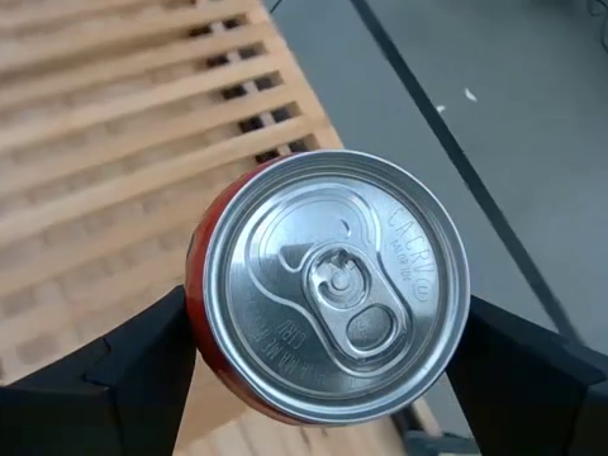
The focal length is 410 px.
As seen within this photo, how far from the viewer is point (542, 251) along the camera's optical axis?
5.358 ft

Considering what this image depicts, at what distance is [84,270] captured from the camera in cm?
21.9

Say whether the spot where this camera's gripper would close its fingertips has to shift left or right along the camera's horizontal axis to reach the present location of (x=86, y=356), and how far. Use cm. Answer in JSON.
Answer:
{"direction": "left", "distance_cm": 4.0}

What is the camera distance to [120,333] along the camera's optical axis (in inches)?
2.92

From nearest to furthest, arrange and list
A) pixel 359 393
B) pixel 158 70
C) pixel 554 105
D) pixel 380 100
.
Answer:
pixel 359 393 < pixel 158 70 < pixel 380 100 < pixel 554 105

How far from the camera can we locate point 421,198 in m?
0.09

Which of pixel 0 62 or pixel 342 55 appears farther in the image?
pixel 342 55

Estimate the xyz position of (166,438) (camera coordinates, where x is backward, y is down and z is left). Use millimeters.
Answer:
(-79, 42, 27)

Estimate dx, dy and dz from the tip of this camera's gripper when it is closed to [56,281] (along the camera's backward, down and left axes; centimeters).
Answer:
(-10.6, 1.0, 14.0)

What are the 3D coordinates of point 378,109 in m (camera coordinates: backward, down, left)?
(-1.614, -0.461, -0.286)

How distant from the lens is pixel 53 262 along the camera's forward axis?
215 mm

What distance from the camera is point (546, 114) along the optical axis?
188.1 cm

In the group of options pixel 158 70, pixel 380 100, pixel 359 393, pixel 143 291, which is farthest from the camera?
pixel 380 100

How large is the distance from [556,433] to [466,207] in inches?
64.20

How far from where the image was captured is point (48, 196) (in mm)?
226

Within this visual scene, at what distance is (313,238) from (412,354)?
0.03m

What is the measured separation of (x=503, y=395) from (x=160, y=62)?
0.891 feet

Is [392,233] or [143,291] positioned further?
[143,291]

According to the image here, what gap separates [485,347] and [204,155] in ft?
0.69

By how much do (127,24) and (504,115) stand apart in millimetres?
1853

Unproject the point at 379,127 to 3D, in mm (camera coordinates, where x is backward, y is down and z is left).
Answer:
(-1589, -386, -286)

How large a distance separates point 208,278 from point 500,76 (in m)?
2.12

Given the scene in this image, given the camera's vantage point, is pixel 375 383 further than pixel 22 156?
No

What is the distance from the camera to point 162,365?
0.08 m

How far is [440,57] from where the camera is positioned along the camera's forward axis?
70.99 inches

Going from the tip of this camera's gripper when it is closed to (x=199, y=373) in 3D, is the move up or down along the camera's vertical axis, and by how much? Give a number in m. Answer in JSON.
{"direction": "down", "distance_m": 0.059}

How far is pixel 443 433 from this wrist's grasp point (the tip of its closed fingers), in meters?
0.37
